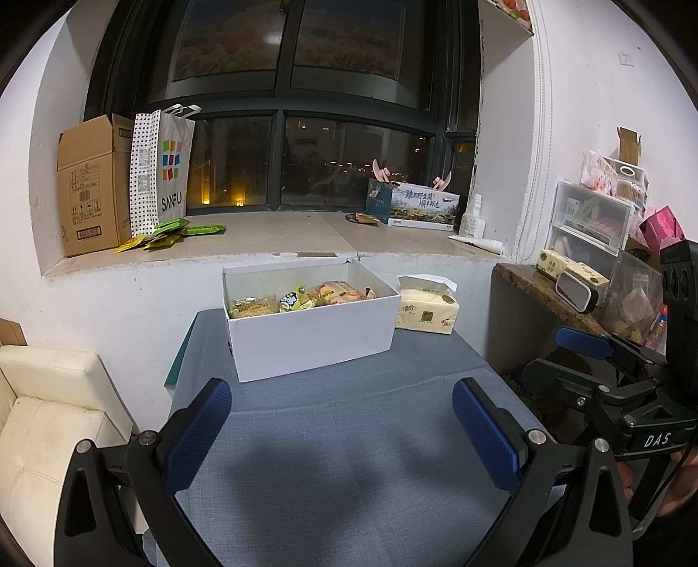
Is the camera more than 23 centimeters away from point (220,321)? (Y/N)
Y.
Is the camera more than 34 centimeters away from point (180,109)? (Y/N)
Y.
Is the camera more than 80 centimeters away from point (416,372)? (Y/N)
N.
Is the camera more than 93 centimeters away from point (414,394)? (Y/N)
N.
Is the camera more than 200 centimeters away from point (272,145)? (Y/N)
N.
